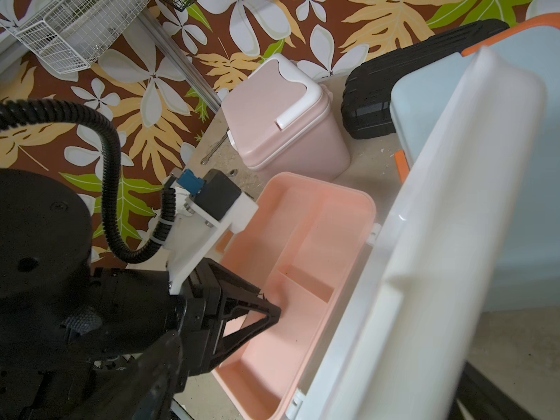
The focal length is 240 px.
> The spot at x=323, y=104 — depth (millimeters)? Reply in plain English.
From where the picture was taken, the spot at x=323, y=104 is about 331 millimeters away.
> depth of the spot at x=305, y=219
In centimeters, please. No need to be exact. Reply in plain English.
The estimated depth of the spot at x=305, y=219 from the camera is 29 centimeters.
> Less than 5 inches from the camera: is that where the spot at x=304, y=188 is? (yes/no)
No.
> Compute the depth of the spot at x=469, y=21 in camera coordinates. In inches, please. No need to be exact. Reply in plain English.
The distance between the lens and the spot at x=469, y=21 is 17 inches.
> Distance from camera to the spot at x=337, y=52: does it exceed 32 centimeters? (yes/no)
Yes.
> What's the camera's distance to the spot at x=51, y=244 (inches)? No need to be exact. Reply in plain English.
From the lens, the spot at x=51, y=244 is about 5 inches away.
